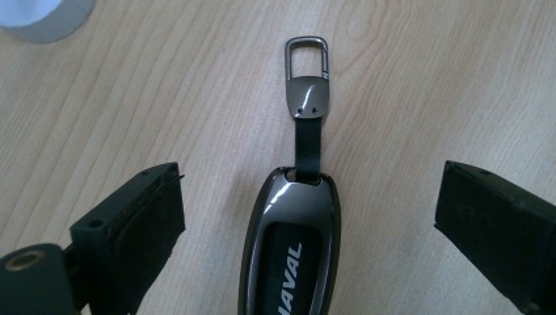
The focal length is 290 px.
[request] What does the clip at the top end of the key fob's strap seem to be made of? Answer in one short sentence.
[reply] It seems to be made of shiny dark grey metal.
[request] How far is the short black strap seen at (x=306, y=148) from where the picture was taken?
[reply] Maybe 131mm.
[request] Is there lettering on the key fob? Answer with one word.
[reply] Yes
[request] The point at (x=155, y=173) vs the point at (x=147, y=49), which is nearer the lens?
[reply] Should be the point at (x=155, y=173).
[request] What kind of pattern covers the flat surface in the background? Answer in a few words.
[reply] Light wood grain
